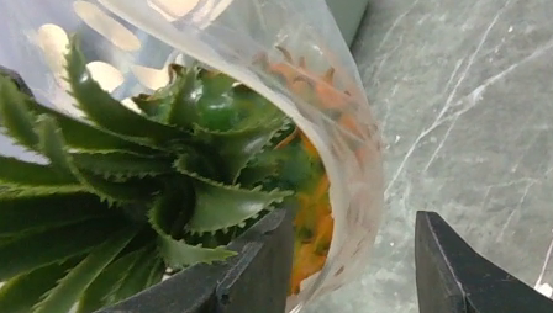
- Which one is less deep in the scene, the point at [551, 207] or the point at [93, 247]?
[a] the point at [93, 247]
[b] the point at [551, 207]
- a
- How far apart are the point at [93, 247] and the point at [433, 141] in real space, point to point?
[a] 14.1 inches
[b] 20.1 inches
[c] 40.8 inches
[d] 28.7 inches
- a
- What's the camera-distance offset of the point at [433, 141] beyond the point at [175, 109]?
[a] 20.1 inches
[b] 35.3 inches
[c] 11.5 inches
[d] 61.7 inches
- c
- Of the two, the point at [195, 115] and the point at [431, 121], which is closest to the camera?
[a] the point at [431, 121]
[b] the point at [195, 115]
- b
